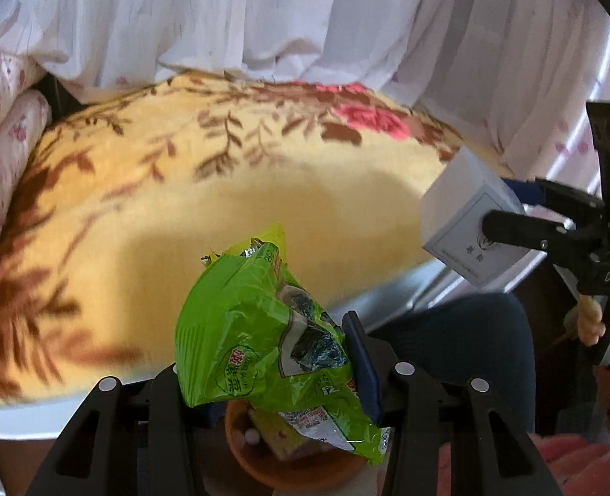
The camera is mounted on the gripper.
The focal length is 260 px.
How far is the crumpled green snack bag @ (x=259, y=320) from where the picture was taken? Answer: 7.3cm
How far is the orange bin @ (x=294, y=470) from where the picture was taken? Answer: 34.8cm
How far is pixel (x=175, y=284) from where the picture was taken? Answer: 18.0cm
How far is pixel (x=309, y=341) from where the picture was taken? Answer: 8.3cm
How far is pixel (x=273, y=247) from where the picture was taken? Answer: 10.4cm
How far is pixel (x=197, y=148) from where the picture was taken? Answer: 34.5cm
